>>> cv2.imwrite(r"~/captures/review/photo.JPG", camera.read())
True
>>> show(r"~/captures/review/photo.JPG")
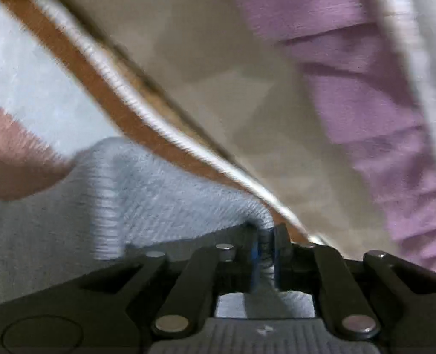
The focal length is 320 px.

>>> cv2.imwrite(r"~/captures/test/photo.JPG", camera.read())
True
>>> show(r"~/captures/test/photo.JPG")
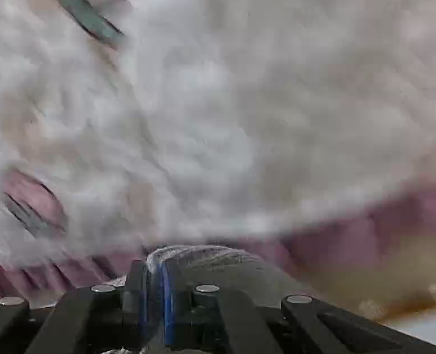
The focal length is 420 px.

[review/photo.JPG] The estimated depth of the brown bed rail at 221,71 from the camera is 8.1 in.
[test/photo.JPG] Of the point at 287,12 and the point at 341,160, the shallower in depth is the point at 287,12.
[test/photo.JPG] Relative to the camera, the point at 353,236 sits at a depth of 10.1 in.
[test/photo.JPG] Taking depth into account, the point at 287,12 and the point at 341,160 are 3.4 in apart.
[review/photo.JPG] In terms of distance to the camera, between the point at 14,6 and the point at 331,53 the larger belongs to the point at 331,53.
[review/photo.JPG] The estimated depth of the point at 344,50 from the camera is 6.5 in.
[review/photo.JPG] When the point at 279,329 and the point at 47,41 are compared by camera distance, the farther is the point at 47,41.
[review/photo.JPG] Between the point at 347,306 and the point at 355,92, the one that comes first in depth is the point at 347,306.
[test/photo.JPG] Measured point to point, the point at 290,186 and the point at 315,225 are 1.3 in apart.
